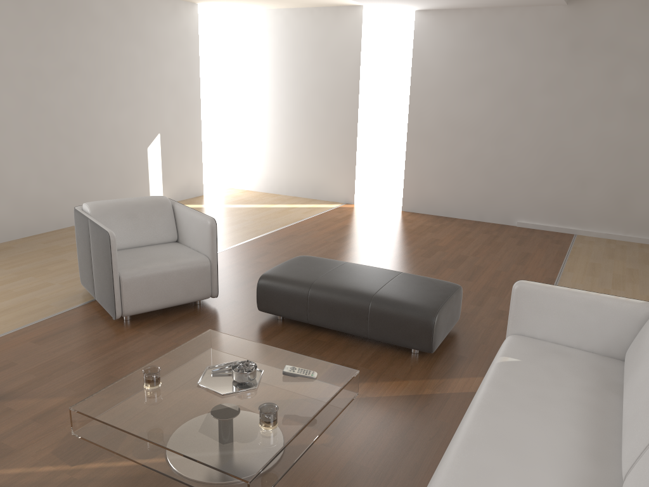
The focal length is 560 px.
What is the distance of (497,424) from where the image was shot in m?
2.13

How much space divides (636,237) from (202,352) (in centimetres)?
542

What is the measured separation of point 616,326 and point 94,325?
124 inches

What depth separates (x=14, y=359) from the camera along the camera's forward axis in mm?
3293

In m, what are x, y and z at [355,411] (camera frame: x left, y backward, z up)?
(-0.16, -2.87, -0.86)

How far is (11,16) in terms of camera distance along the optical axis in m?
5.32

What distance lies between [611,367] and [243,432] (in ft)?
5.68

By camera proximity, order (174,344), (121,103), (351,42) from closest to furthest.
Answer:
(174,344)
(121,103)
(351,42)

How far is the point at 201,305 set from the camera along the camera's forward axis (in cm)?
418

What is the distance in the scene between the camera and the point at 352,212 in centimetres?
740

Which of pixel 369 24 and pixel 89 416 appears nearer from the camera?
pixel 89 416

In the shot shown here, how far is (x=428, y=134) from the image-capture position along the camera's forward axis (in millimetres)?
7152

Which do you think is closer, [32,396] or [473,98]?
[32,396]

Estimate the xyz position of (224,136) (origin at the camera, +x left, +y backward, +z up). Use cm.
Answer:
(154, -865, 165)

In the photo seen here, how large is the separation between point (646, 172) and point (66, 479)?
619 cm

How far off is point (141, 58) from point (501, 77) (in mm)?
4307

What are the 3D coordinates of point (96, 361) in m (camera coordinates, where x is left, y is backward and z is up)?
(1.34, -3.31, -0.69)

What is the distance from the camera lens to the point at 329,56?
297 inches

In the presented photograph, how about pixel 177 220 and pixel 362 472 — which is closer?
pixel 362 472

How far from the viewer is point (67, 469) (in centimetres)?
239

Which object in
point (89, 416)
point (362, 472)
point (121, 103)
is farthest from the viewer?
point (121, 103)

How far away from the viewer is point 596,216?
646 centimetres

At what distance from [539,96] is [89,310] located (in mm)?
5275
